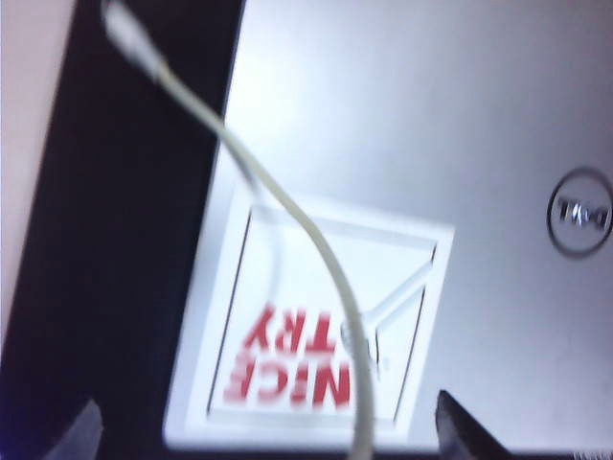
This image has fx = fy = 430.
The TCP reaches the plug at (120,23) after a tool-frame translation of 6.1 centimetres to the left, 6.3 centimetres up and 10.6 centimetres forward.
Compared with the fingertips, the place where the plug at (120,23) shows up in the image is higher.
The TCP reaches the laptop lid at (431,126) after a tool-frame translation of 5.5 centimetres to the right, 2.4 centimetres up and 11.3 centimetres forward.
